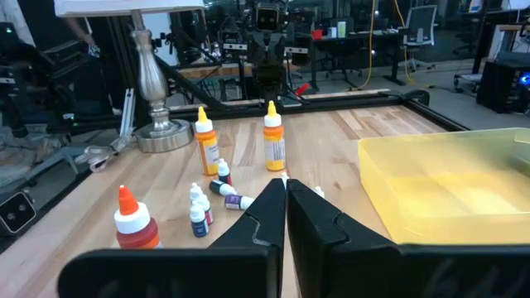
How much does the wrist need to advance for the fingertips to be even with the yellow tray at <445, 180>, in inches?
The remaining forward travel before the fingers are even with the yellow tray at <445, 180> is 10.4 in.
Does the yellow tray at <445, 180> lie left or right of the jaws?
Aligning the TCP with the yellow tray at <445, 180> requires a shift to the right.
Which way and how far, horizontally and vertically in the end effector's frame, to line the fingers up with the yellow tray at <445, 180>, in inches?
In the gripper's frame, pointing the fingers straight at the yellow tray at <445, 180> calls for a shift of 10.4 in right and 5.2 in down.
